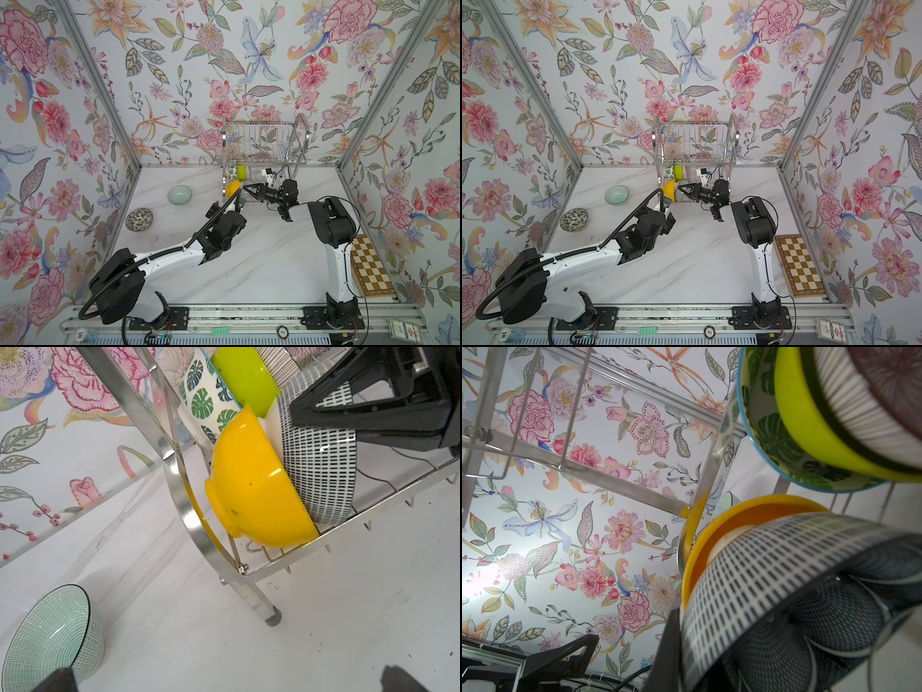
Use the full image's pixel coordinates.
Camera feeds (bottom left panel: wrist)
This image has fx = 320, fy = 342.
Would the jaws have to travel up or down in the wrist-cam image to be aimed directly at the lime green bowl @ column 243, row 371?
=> up
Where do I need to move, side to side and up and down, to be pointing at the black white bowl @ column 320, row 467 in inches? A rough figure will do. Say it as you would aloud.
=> right: two inches, up: one inch
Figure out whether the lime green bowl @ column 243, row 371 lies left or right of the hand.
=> right
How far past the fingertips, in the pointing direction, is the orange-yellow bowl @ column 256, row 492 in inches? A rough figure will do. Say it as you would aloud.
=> five inches
